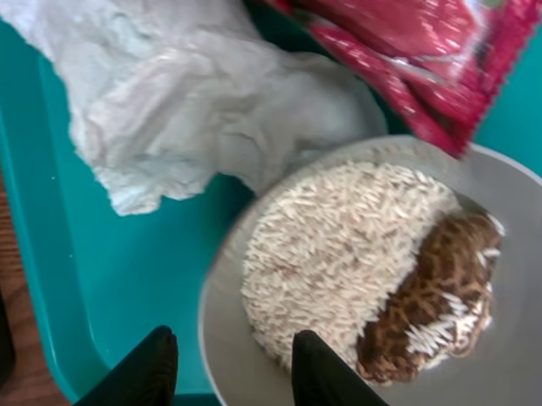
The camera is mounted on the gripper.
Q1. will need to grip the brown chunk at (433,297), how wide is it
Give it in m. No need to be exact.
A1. 0.03 m

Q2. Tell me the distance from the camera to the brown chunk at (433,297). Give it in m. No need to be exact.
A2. 0.13 m

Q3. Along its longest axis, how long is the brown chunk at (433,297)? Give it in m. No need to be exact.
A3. 0.07 m

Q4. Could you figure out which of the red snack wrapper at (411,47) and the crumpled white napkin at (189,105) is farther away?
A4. The crumpled white napkin

